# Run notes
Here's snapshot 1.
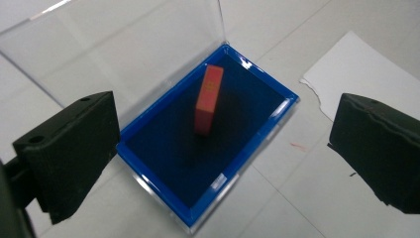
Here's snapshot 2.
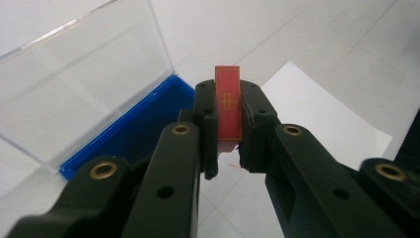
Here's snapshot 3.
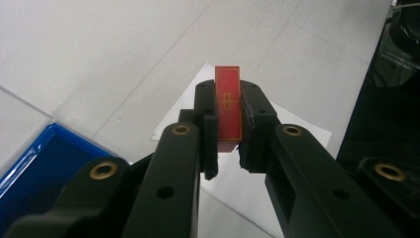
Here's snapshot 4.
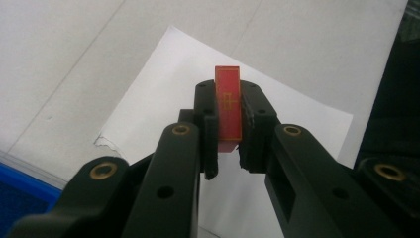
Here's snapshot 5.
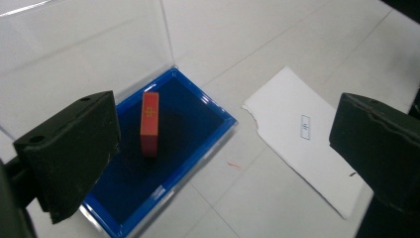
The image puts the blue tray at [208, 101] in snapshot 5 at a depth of 0.204 m.
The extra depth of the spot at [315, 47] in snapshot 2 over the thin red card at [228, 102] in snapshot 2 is 0.187 m.
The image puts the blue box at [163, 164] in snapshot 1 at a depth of 0.151 m.
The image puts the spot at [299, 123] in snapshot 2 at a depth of 0.235 m.
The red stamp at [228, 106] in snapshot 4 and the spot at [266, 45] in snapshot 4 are 0.083 m apart.
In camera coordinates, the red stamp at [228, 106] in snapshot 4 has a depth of 0.103 m.
